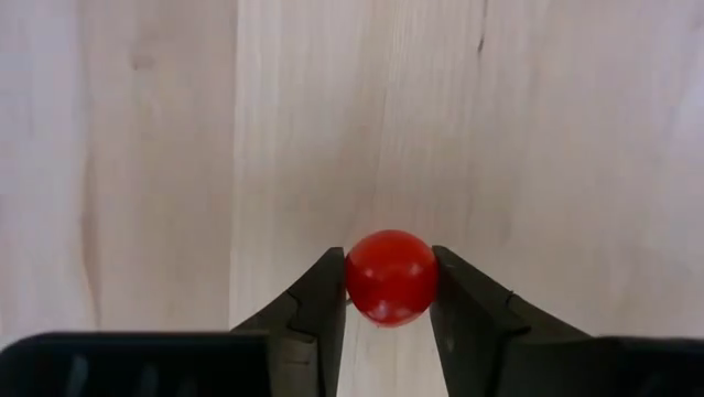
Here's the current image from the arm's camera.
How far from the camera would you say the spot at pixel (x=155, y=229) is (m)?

It's roughly 0.114 m from the lens.

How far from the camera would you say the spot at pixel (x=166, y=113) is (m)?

It's roughly 0.107 m from the lens.

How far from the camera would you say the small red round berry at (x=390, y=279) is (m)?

It's roughly 0.083 m from the lens.

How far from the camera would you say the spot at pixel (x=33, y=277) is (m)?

It's roughly 0.118 m from the lens.

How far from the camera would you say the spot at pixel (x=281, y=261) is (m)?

It's roughly 0.116 m from the lens.

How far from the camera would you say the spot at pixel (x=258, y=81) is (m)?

It's roughly 0.105 m from the lens.

